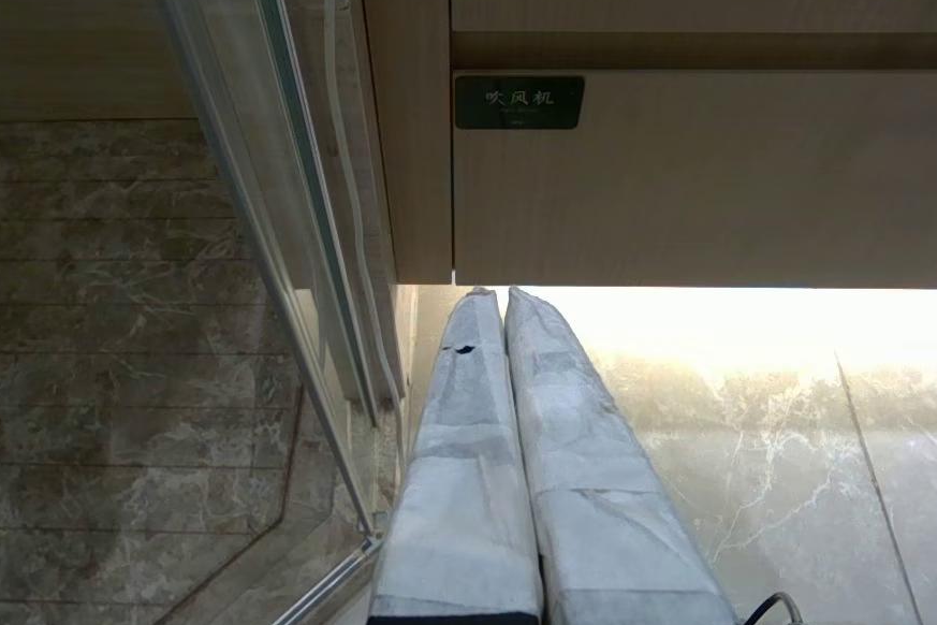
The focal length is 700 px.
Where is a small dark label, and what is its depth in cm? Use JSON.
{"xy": [498, 102], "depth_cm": 51.4}
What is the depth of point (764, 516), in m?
0.74
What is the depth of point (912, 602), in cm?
68.6
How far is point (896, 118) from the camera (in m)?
0.53
